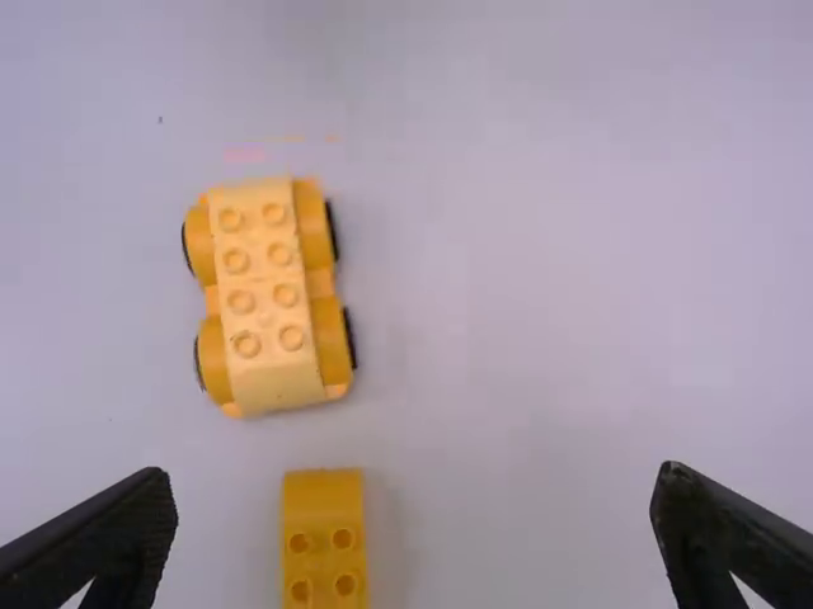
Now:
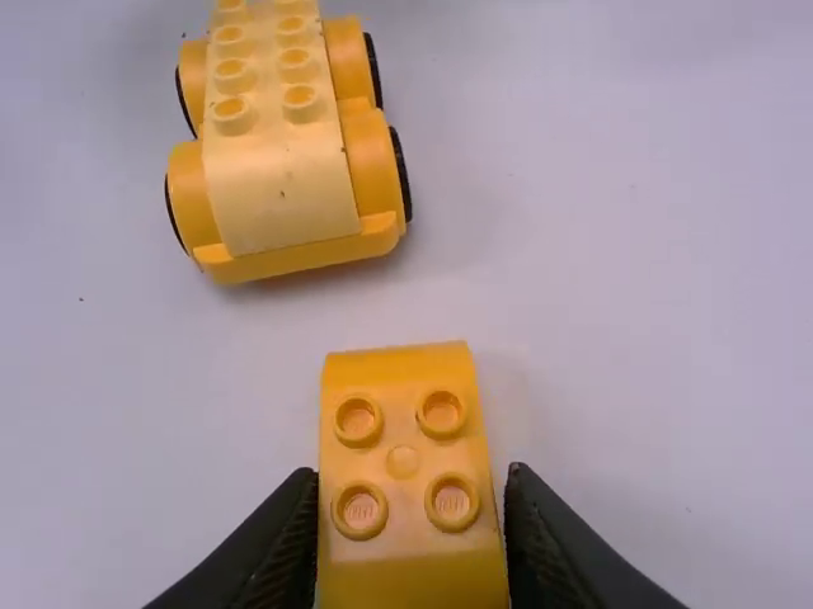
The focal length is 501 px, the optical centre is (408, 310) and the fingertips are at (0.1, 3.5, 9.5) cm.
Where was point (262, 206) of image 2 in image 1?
[266, 401]
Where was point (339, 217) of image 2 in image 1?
[311, 394]
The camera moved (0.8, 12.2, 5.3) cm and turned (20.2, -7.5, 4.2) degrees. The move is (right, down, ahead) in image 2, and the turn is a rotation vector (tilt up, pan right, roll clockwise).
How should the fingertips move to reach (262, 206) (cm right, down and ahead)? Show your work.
Match in image 1: (266, 401)
Lens distortion: small
Without the rotation = (266, 401) rotated by (-20.2, 7.5, -4.2) degrees = (335, 609)
Shift in y = 609 - 206 = 403 px
Pixels from centre = 609 - 310 = 299 px
Depth = (focal length · move down - pixels from centre · move ahead) / shift = (501 · 12.2 - 299 · 5.3) / 403 = (6112.2 - 1584.7) / 403 = 4527.5 / 403 = 11.2 cm
Right of the camera = (x - centre x) · depth / focal length = (262 - 408) · 11.2 / 501 = -3.3 cm
Down from the camera = (y - centre y) · depth / focal length = (206 - 310) · 11.2 / 501 = -2.3 cm
From the fingertips = (right, down, depth) - fingertips = (-3.3, -2.3, 11.2) - (0.1, 3.5, 9.5) = (-3.4, -5.8, 1.7) cm
Is that point where the fingertips would close? no
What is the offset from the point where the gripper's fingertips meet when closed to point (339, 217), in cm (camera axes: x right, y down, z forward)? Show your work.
Match in image 1: (311, 394)
Lens distortion: small
Without the rotation = (311, 394) rotated by (-20.2, 7.5, -4.2) degrees = (384, 598)
Shift in y = 598 - 217 = 381 px
Pixels from centre = 598 - 310 = 288 px
Depth = (focal length · move down - pixels from centre · move ahead) / shift = (501 · 12.2 - 288 · 5.3) / 381 = (6112.2 - 1526.4) / 381 = 4585.8 / 381 = 12.0 cm
Right of the camera = (x - centre x) · depth / focal length = (339 - 408) · 12.0 / 501 = -1.7 cm
Down from the camera = (y - centre y) · depth / focal length = (217 - 310) · 12.0 / 501 = -2.2 cm
From the fingertips = (right, down, depth) - fingertips = (-1.7, -2.2, 12.0) - (0.1, 3.5, 9.5) = (-1.8, -5.7, 2.5) cm
Is that point where the fingertips would close? no
